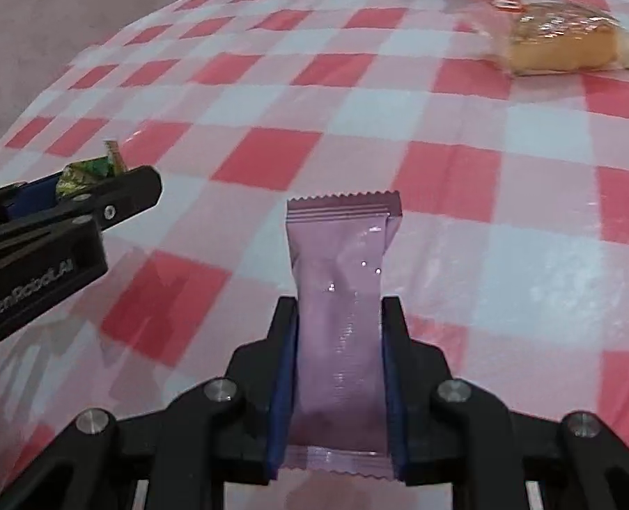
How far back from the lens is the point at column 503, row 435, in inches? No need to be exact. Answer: It's roughly 3 inches from the lens.
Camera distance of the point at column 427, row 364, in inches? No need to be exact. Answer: Roughly 4 inches from the viewpoint.
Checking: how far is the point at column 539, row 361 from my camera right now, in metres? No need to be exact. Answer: Looks like 0.14 metres.
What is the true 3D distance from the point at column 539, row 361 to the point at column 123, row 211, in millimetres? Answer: roughly 172 millimetres
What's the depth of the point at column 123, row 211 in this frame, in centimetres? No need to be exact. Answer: Roughly 16 centimetres.
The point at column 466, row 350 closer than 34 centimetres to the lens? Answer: Yes
